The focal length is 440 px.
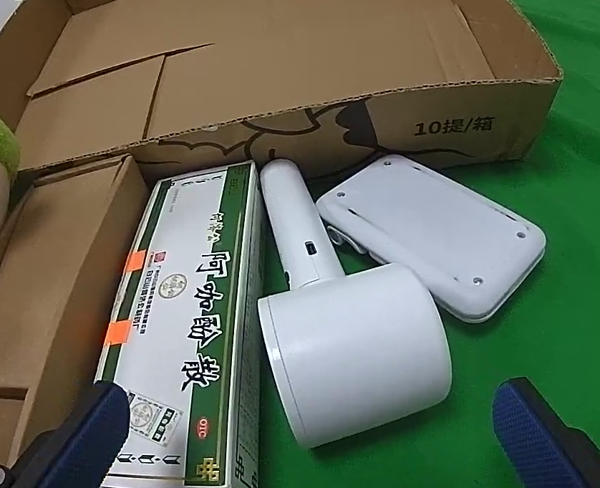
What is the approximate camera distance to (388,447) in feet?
0.499

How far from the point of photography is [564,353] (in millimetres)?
164

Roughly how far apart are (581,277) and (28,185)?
313mm

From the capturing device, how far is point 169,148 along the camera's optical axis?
220mm

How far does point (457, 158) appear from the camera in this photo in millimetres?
238

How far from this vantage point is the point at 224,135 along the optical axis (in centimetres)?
21.5

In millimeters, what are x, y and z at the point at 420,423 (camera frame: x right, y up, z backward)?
(46, -69, -156)

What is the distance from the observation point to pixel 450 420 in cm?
15.4

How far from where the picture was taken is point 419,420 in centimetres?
15.7

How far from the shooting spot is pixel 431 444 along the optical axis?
14.9 centimetres

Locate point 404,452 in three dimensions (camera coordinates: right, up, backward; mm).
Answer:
(39, -78, -149)

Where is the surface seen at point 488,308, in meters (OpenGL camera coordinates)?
(0.074, -0.025, -0.160)

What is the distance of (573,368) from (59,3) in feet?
1.806

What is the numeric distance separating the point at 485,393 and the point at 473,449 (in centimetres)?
2.4

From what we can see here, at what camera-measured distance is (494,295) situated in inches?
6.35
